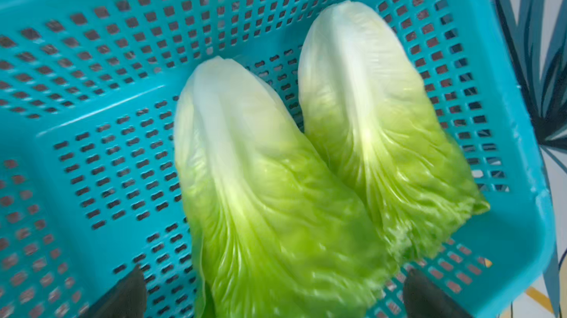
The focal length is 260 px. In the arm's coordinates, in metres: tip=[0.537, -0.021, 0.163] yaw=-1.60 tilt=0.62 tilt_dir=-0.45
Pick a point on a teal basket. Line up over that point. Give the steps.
Teal basket: at (57, 52)
Spot straight below the gripper: (251, 245)
Error right in the image ≈ -0.103 m
Error up in the image ≈ 0.095 m
Image right, in the arm's axes = (cos(yaw), sin(yaw)) = (cos(-1.60), sin(-1.60)) = (-0.029, -1.000)
Image up, in the arm's axes = (-sin(yaw), cos(yaw)) = (1.000, -0.029)
Move = error right × image right + error up × image up = -0.103 × (-0.029, -1.000) + 0.095 × (1.000, -0.029) = (0.098, 0.100) m
New position = tip + move = (0.537, -0.021) + (0.098, 0.100) = (0.635, 0.079) m
Length of the move = √(0.098² + 0.100²) = 0.140 m
Already lined up (within 0.02 m)? 0.140 ≥ 0.02, so no
